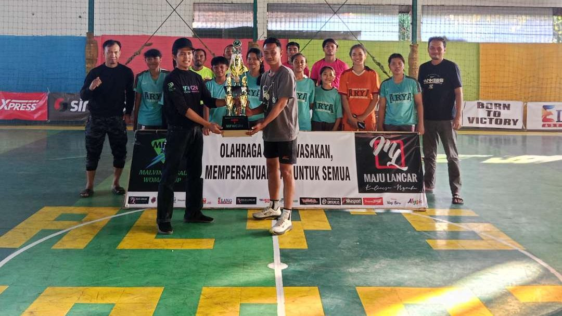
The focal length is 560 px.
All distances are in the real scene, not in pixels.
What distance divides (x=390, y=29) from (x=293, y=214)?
1523cm

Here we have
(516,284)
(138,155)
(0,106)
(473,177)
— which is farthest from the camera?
(0,106)

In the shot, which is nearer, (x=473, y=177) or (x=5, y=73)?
(x=473, y=177)

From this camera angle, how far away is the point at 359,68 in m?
7.68

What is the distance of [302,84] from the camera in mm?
7625

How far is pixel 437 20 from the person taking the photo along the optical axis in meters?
20.7

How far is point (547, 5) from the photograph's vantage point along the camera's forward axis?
816 inches

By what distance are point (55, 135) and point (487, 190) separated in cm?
1072

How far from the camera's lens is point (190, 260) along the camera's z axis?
5184 mm

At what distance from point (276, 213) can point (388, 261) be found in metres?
1.83

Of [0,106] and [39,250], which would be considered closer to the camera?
[39,250]

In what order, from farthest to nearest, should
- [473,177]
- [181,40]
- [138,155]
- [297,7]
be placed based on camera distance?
[297,7] → [473,177] → [138,155] → [181,40]

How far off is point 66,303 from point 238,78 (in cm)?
332

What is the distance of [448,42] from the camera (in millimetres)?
20109

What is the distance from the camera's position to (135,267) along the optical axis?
4.98 meters

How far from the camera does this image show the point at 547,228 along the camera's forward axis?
6348 mm

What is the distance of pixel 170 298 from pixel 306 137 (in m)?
3.58

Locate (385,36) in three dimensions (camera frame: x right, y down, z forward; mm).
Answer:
(3854, -4475, 20625)

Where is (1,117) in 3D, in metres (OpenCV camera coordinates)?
(-8.43, -1.22, 16.92)

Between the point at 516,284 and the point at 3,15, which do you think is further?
the point at 3,15

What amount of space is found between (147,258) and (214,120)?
2841 millimetres

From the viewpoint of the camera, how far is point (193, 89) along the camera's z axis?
6.09m

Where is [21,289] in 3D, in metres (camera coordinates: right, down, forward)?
(-2.05, 1.04, 4.42)
